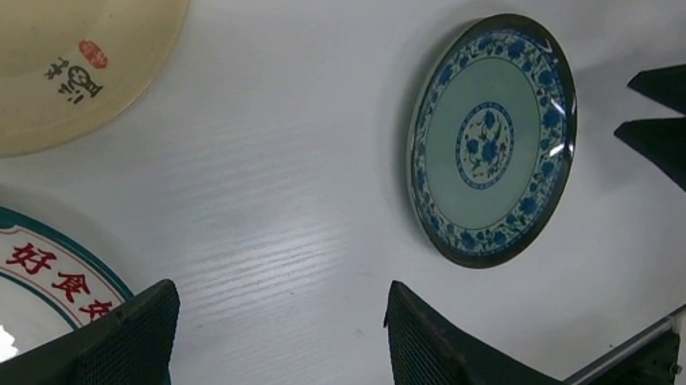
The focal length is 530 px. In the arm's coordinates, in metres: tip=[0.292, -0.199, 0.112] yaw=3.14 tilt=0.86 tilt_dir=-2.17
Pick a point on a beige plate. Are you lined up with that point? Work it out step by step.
Beige plate: pixel (23, 18)
Going straight down, the gripper lands at: (161, 229)
Gap right in the picture ≈ -0.048 m
Gap up in the picture ≈ 0.082 m
Picture right, in the arm's axes = (cos(yaw), sin(yaw)) = (cos(3.14), sin(3.14)) = (-1.000, 0.002)
Picture up, in the arm's axes = (-sin(yaw), cos(yaw)) = (-0.002, -1.000)
Move = gap right * picture right + gap up * picture up = -0.048 * (-1.000, 0.002) + 0.082 * (-0.002, -1.000) = (0.048, -0.082) m
New position = tip + move = (0.292, -0.199) + (0.048, -0.082) = (0.340, -0.281) m
Distance to move = sqrt(0.048^2 + (-0.082)^2) = 0.095 m
Lined up (within 0.02 m)? 0.095 >= 0.02, so no
